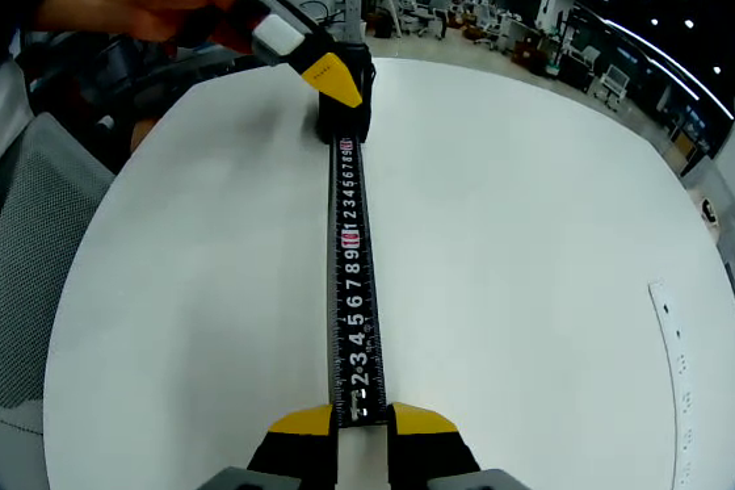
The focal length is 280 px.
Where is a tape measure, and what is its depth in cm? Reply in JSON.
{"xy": [357, 384], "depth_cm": 11.5}
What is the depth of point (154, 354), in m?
0.13
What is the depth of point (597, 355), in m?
0.14
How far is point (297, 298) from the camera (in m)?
0.16
